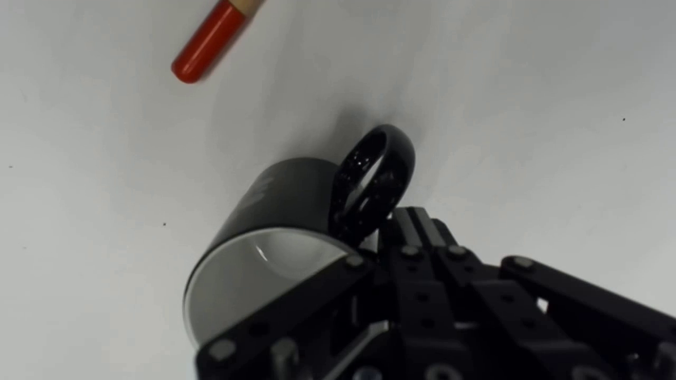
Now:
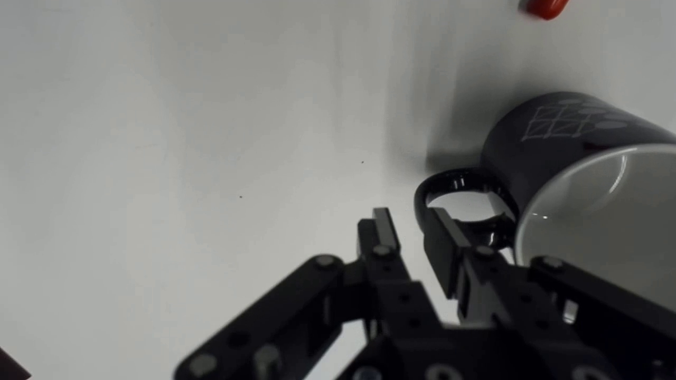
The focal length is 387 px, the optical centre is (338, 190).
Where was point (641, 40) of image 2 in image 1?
[275, 129]
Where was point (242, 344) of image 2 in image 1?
on the gripper
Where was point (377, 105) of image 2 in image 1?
[29, 111]
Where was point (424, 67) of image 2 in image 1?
[82, 88]
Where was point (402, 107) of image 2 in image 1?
[56, 122]
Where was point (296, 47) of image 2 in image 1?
out of view
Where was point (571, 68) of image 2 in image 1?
[218, 135]
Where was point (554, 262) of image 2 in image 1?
on the gripper
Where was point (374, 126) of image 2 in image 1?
[24, 132]
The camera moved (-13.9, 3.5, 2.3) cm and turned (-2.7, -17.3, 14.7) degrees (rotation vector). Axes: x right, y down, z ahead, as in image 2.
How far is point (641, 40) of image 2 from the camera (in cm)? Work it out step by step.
Match in image 1: (275, 129)
Lens distortion: small
Corrected for the turn = (275, 129) rotated by (2.7, 17.3, -14.7) degrees = (376, 114)
Parallax in x = 376 − 641 = -265 px
Pixels from centre = 376 − 338 = 38 px
Depth = (focal length × move right − pixels from centre × move ahead) ÷ parallax = (387 × (-13.9) − 38 × 2.3) ÷ (-265) = (-5379.3 − 87.4) ÷ (-265) = -5466.7 ÷ (-265) = 20.6 cm
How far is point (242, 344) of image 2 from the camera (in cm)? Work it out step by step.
Match in image 1: it moves with the camera, so can't triangulate
Depth by eye ≈ 8.5 cm
